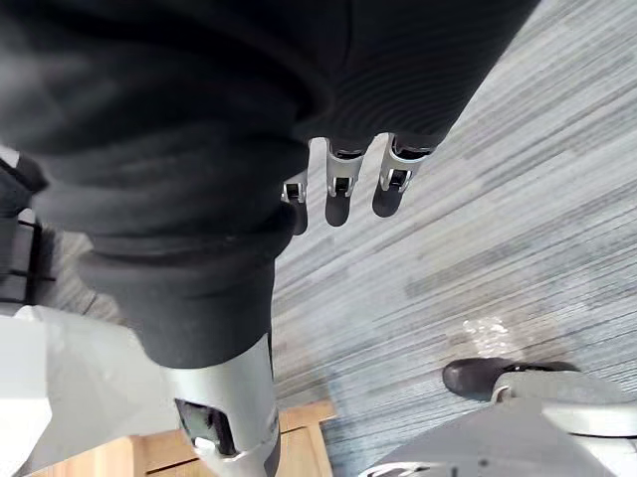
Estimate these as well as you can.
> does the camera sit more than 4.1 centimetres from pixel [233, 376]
Yes.
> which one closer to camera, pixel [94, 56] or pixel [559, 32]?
Comparing pixel [94, 56] and pixel [559, 32], the smaller distance from the camera belongs to pixel [94, 56].
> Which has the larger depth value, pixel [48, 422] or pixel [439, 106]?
Out of pixel [48, 422] and pixel [439, 106], the one further from the camera is pixel [48, 422].
